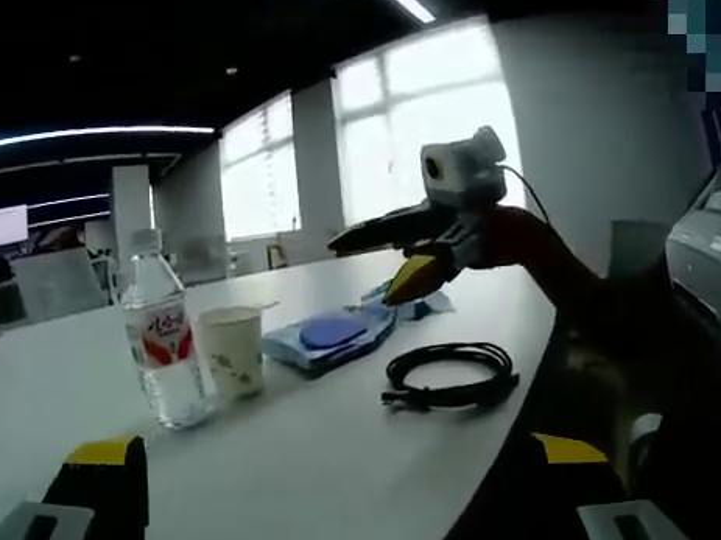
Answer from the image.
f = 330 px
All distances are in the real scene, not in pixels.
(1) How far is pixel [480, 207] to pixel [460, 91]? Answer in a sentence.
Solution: As the crow flies, pixel [480, 207] to pixel [460, 91] is 2.68 m.
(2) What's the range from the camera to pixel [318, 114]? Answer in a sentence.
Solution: The z-distance from the camera to pixel [318, 114] is 3.33 m.
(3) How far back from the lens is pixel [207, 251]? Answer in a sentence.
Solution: As far as I can tell, pixel [207, 251] is 2.68 m from the camera.
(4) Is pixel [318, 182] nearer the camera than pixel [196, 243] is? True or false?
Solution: false
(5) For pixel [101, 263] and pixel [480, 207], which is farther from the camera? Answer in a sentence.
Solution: Comparing pixel [480, 207] and pixel [101, 263], the more distant object is pixel [101, 263].
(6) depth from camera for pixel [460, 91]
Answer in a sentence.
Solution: The distance from the camera to pixel [460, 91] is 2.41 m.
